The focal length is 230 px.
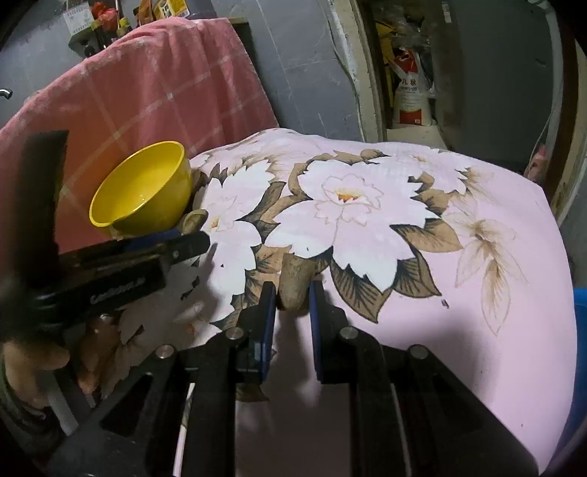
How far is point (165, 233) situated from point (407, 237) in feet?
0.638

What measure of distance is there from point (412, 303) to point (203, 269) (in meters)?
0.155

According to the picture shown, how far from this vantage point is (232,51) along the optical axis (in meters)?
0.327

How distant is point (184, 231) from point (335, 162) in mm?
156

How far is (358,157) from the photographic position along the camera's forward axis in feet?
0.583

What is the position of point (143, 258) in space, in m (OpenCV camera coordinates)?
(-0.080, 0.011, 0.103)

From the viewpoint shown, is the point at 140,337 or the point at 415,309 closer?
the point at 415,309

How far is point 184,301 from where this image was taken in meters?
0.163

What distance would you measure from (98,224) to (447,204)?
11.56 inches

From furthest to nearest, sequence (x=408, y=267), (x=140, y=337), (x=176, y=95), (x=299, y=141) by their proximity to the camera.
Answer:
(x=176, y=95)
(x=299, y=141)
(x=140, y=337)
(x=408, y=267)

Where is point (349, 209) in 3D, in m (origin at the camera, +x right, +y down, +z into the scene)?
(0.036, -0.019, 0.143)

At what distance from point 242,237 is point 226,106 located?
1.065 ft

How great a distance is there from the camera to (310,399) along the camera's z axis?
0.310 ft

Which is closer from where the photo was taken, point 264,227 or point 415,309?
point 415,309

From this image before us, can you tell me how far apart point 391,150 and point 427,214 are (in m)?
0.086

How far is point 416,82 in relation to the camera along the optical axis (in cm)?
95.6

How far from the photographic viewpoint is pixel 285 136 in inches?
9.52

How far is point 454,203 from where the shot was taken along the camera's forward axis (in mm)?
116

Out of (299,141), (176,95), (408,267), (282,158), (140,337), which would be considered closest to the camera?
(408,267)

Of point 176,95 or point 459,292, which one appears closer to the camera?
point 459,292

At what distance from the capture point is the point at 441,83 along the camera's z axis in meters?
0.761

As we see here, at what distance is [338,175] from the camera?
0.525 ft

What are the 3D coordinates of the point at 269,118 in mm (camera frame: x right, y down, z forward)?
(-55, -283, 484)
